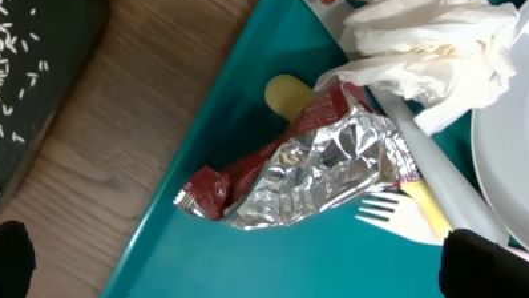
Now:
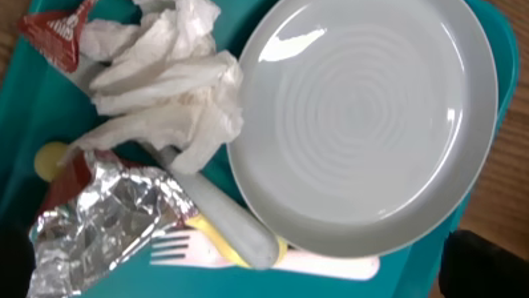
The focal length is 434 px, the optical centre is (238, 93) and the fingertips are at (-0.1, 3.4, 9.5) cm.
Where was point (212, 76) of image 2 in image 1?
[492, 28]
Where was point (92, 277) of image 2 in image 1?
[301, 213]
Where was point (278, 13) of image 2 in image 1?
out of view
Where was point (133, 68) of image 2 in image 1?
[395, 9]
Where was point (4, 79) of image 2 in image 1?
[256, 4]
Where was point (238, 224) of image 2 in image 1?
[464, 202]
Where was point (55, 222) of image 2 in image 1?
[289, 149]
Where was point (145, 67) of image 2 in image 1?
[408, 9]
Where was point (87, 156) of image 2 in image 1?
[342, 88]
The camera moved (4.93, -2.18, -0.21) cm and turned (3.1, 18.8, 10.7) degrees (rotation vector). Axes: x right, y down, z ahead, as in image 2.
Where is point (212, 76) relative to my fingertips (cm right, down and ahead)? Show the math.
Match in image 1: (492, 28)
Lens distortion: small
Without the rotation = (492, 28) rotated by (-3.1, -18.8, -10.7) degrees = (314, 30)
Disparity in x = 314 - 212 = 102 px
Pixels from centre = 314 - 238 = 76 px
Depth = (focal length * move right - pixels from centre * move ahead) / disparity = (434 * 4.93 - 76 * (-0.21)) / 102 = (2139.62 - (-15.96)) / 102 = 2155.58 / 102 = 21.1 cm
Right of the camera = (x - centre x) * depth / focal length = (212 - 238) * 21.1 / 434 = -1.3 cm
Down from the camera = (y - centre y) * depth / focal length = (76 - 93) * 21.1 / 434 = -0.8 cm
Offset = (right, down, depth) - fingertips = (-1.3, -0.8, 21.1) - (-0.1, 3.4, 9.5) = (-1.2, -4.2, 11.6) cm
Between the fingers? no
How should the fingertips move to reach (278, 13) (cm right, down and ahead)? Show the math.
Match in image 1: out of view, so can't triangulate
Depth ≈ 24.5 cm
Right of the camera = (x - centre x) * depth / focal length = (278 - 238) * 24.5 / 434 = 2.3 cm
Down from the camera = (y - centre y) * depth / focal length = (13 - 93) * 24.5 / 434 = -4.5 cm
Offset = (right, down, depth) - fingertips = (2.3, -4.5, 24.5) - (-0.1, 3.4, 9.5) = (2.4, -7.9, 15.0) cm
Between the fingers? no
